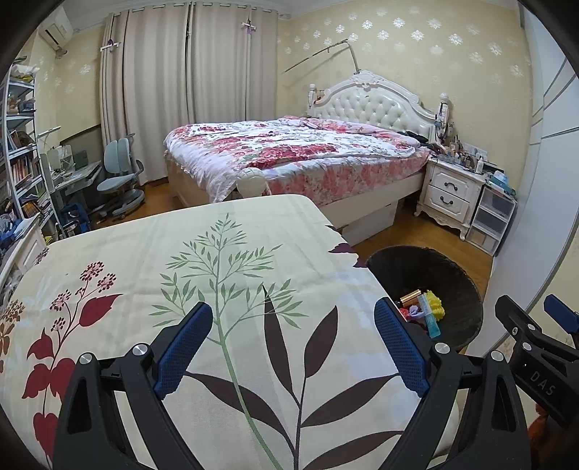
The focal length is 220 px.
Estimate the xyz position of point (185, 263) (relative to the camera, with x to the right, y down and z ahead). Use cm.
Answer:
(-15.5, 3.0, 29.8)

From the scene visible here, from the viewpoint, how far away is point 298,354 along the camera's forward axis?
195 mm

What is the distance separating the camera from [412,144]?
140.2 cm

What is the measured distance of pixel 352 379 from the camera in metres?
0.17

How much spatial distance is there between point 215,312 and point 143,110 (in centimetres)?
287.3

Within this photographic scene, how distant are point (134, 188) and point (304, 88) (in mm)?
2718

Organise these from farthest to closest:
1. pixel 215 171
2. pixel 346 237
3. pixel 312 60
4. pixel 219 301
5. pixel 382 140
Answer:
pixel 312 60 → pixel 382 140 → pixel 346 237 → pixel 215 171 → pixel 219 301

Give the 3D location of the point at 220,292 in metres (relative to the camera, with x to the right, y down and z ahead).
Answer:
(-0.085, 0.060, 0.256)

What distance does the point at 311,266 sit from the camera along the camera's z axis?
0.30 m

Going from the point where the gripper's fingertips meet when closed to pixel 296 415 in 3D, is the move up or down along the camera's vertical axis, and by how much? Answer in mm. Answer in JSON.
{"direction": "down", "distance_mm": 109}

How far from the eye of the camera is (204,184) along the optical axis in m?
0.75

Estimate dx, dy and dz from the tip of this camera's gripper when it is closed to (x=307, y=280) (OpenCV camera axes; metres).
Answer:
(0.021, 0.013, 0.148)

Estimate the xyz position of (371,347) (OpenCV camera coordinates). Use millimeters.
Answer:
(83, 108, 200)

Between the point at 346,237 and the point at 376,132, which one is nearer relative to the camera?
the point at 346,237

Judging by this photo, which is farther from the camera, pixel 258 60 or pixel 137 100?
pixel 258 60

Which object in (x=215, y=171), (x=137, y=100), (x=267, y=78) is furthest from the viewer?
(x=267, y=78)

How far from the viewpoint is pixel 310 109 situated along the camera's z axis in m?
2.71

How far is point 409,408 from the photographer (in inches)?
5.48

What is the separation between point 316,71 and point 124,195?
2948 millimetres

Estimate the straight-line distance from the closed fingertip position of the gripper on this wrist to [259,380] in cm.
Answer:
10.0

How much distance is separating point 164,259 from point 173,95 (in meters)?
2.80

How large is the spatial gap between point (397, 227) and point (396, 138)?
70.3 cm

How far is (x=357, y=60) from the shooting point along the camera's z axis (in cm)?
189.2

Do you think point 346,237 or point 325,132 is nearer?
point 346,237

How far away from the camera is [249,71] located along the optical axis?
7.897ft

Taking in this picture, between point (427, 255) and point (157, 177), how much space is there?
3009 mm

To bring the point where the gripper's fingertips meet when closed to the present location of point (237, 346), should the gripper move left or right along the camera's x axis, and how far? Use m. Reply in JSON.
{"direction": "left", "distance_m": 0.052}
